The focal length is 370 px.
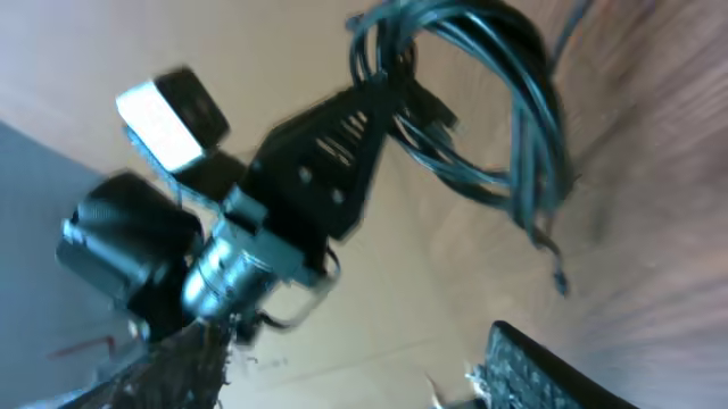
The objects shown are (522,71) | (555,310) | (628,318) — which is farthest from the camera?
(555,310)

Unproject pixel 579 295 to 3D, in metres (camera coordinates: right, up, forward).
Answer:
(0.195, -0.083, 0.326)

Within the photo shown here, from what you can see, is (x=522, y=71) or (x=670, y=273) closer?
(x=522, y=71)

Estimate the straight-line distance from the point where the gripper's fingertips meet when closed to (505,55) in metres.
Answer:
0.116

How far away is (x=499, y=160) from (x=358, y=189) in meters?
0.263

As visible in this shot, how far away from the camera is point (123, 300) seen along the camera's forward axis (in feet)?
0.755

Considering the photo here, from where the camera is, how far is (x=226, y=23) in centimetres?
62.0

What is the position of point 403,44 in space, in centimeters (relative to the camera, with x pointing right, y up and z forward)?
(2.0, 7.4, 17.3)

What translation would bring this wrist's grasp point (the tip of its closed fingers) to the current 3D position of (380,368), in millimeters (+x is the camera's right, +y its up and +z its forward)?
(50, -378, 818)

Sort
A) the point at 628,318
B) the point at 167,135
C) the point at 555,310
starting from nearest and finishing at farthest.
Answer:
1. the point at 167,135
2. the point at 628,318
3. the point at 555,310

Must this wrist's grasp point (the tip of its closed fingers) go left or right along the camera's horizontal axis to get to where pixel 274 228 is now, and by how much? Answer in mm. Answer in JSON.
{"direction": "left", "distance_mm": 43}

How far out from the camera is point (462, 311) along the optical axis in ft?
2.602

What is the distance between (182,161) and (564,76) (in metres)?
0.257

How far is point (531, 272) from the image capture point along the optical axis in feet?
1.333

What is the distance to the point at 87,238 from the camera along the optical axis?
221 millimetres

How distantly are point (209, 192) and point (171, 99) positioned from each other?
0.169ft

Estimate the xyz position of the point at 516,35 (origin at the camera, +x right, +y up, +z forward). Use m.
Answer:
(0.060, 0.064, 0.141)

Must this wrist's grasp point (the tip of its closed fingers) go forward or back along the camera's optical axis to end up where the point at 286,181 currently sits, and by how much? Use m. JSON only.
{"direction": "forward", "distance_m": 0.092}

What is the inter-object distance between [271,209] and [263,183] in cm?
1.4

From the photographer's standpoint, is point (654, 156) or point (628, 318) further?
point (628, 318)

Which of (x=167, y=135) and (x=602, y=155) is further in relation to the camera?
(x=602, y=155)

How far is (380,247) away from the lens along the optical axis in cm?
99.6

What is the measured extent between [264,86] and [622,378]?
760mm

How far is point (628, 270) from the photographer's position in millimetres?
257

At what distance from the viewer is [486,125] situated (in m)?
0.410

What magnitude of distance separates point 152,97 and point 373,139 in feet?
0.347

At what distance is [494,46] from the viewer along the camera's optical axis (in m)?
0.141
